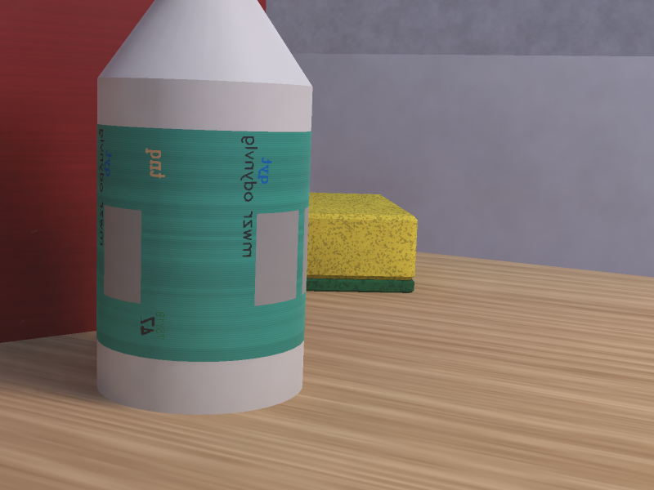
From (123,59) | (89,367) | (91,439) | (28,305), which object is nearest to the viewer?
(91,439)

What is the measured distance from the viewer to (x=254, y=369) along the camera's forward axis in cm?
26.5

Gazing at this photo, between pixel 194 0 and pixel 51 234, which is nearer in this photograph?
pixel 194 0

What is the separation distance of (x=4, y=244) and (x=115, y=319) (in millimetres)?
82

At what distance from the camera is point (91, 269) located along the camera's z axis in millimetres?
347

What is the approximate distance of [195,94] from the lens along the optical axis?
24.8cm

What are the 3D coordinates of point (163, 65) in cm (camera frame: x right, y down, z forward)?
(-4.3, -4.7, 25.1)

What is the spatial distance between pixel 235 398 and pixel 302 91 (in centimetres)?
8.8

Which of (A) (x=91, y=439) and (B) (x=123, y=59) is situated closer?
(A) (x=91, y=439)

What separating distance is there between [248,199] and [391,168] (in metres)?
0.597

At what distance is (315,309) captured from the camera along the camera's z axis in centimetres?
40.2

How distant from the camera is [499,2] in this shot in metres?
2.784

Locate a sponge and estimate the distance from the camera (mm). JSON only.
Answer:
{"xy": [360, 244], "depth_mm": 440}

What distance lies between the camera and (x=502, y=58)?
78.9 cm

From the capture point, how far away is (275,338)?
26.8 centimetres

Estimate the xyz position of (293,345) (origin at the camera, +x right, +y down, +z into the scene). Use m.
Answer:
(-0.010, 0.029, 0.277)

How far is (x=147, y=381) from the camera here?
262 millimetres

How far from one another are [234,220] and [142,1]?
12.9cm
